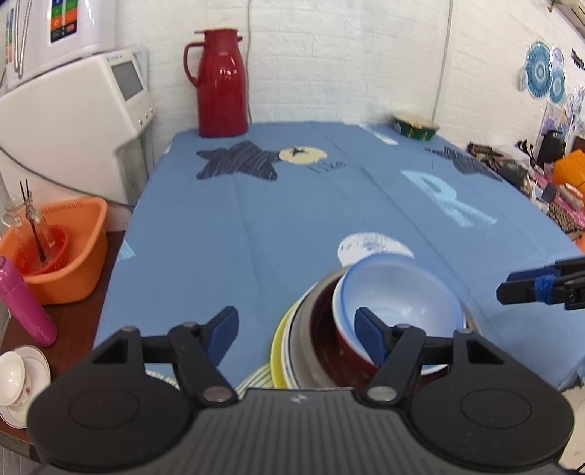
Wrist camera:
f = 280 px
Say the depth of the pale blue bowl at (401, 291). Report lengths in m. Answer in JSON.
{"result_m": 0.213}
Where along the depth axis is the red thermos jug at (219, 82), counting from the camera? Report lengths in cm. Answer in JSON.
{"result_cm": 60.0}
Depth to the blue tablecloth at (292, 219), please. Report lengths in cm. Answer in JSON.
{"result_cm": 39.4}
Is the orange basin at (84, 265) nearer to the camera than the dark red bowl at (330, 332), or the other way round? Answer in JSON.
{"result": "dark red bowl"}
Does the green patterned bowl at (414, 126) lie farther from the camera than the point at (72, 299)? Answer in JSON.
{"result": true}
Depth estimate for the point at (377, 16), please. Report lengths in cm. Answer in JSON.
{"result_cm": 63.1}
